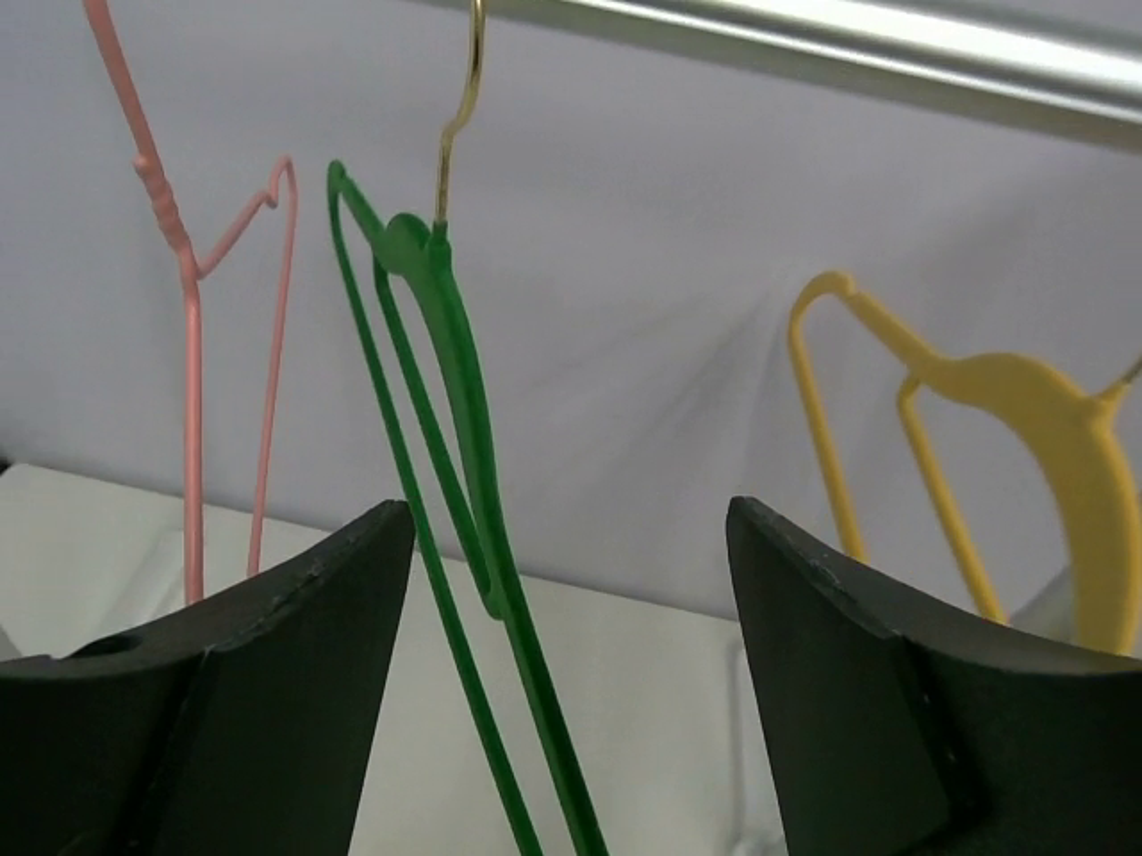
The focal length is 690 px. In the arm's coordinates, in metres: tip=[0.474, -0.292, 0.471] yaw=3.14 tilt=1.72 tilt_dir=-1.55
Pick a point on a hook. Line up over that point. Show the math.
Hook: pixel (461, 116)
Where the gripper would land: below the image
Offset right in the image ≈ -0.059 m
Offset up in the image ≈ 0.318 m
Image right, in the arm's axes = (cos(yaw), sin(yaw)) = (cos(3.14), sin(3.14)) = (-1.000, 0.002)
Image up, in the arm's axes = (-sin(yaw), cos(yaw)) = (-0.002, -1.000)
Move = offset right * image right + offset up * image up = -0.059 * (-1.000, 0.002) + 0.318 * (-0.002, -1.000) = (0.058, -0.318) m
New position = tip + move = (0.474, -0.292) + (0.058, -0.318) = (0.532, -0.610) m
Length of the move = sqrt(0.058^2 + (-0.318)^2) = 0.323 m
Lined up to begin with (within 0.02 m)? 0.323 >= 0.02, so no
